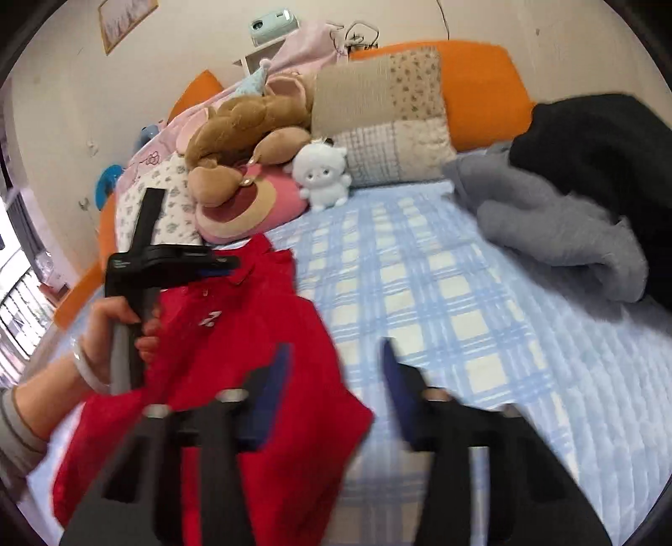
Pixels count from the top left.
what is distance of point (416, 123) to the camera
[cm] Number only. 47.5
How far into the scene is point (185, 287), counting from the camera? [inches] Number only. 19.5
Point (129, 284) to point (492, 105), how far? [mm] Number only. 886
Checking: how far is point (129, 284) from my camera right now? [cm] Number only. 19.0
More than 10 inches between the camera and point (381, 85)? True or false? true
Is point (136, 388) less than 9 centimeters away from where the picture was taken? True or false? false
